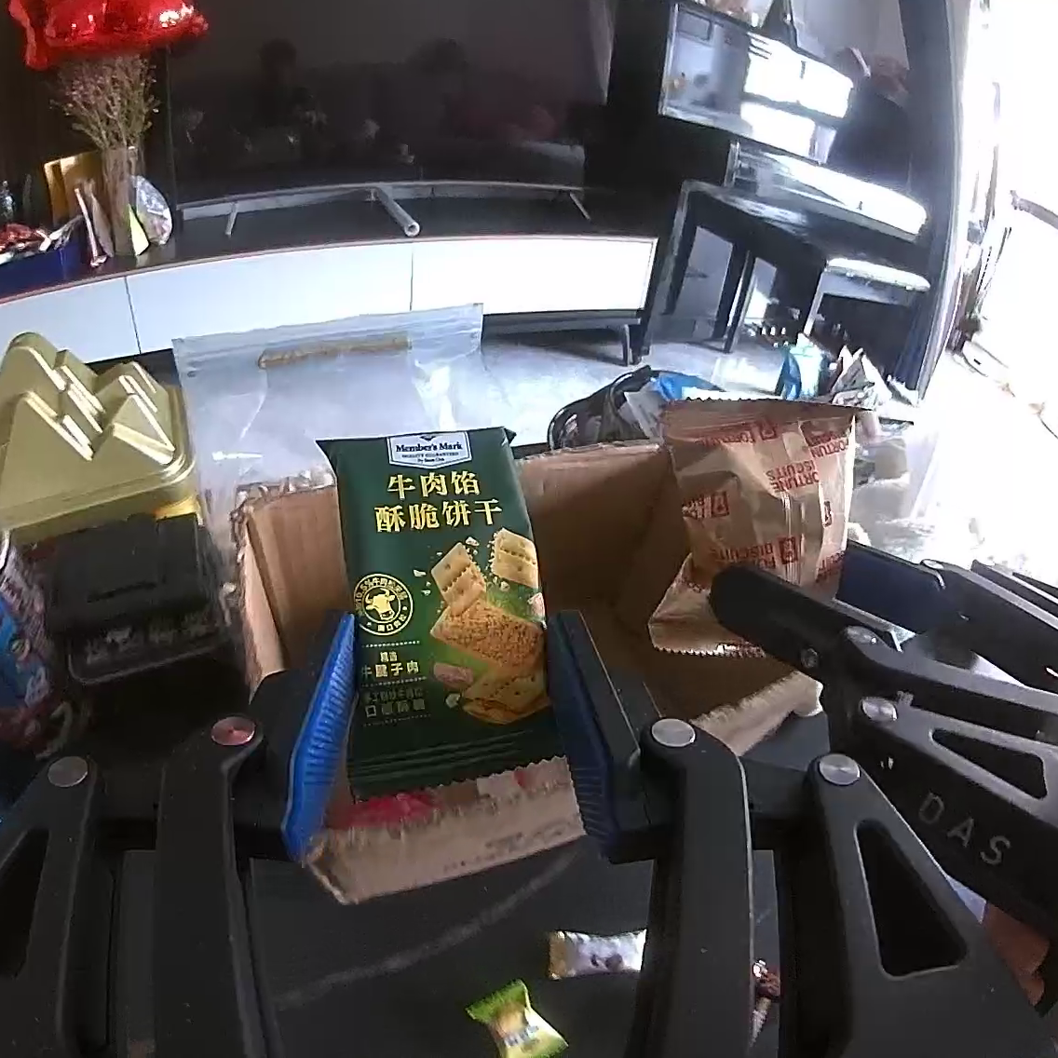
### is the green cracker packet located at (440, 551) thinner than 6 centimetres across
yes

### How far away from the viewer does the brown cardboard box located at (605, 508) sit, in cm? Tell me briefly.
About 30.9 centimetres from the camera.

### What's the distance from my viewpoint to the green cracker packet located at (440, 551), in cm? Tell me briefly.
Close to 12.8 centimetres.

